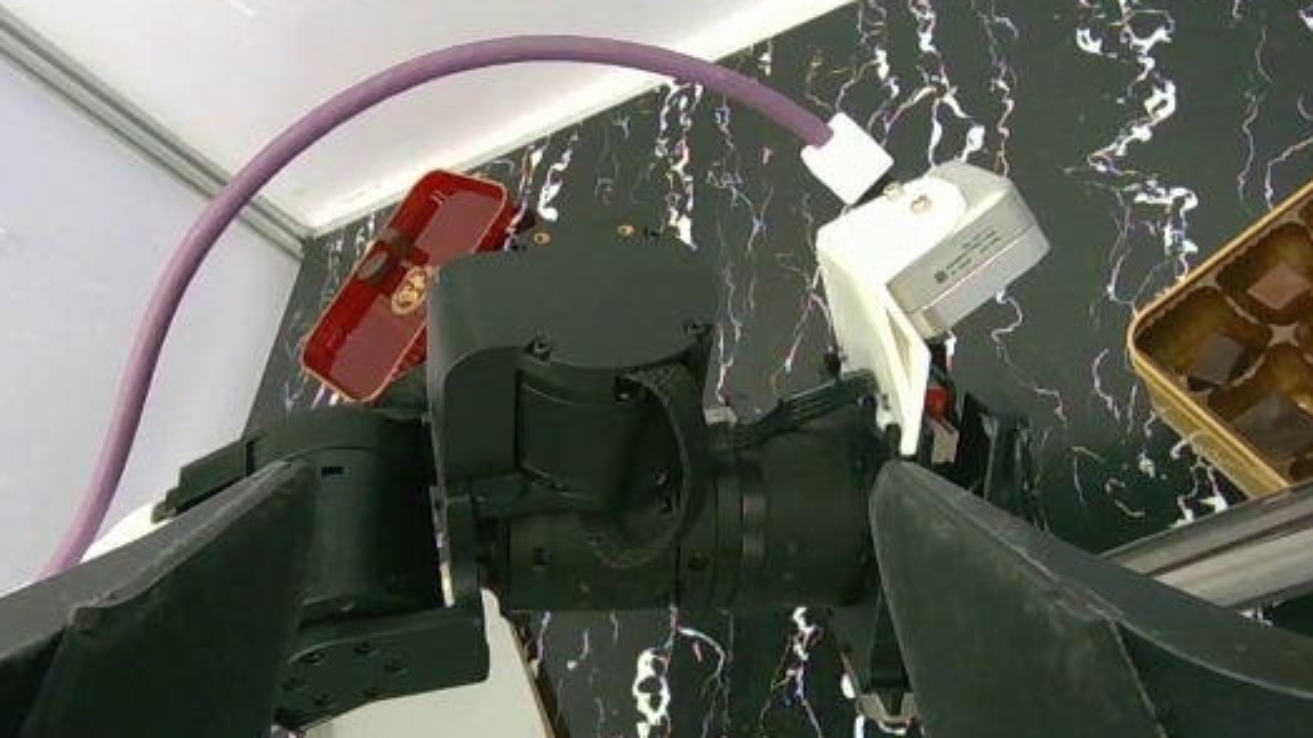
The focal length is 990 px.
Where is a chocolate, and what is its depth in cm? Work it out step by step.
Pixel: (1276, 422)
Opposite edges: (1260, 451), (1300, 407)
Size in the image = sqrt((1300 - 1260)^2 + (451 - 407)^2) = 59 px
Actual size ≈ 2.5 cm
Depth = focal length * actual size / size in the image = 990 * 2.5 / 59 = 41.9 cm
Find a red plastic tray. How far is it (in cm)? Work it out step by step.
Pixel: (367, 340)
Opposite edges: (337, 387), (480, 179)
Size in the image = sqrt((480 - 337)^2 + (387 - 179)^2) = 252 px
Actual size ≈ 24.2 cm
Depth = focal length * actual size / size in the image = 990 * 24.2 / 252 = 95.1 cm
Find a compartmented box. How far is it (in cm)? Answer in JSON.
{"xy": [1264, 357], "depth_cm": 42.4}
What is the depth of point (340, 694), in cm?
26.2
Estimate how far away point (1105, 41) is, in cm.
60.3
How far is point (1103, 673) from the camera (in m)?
0.08
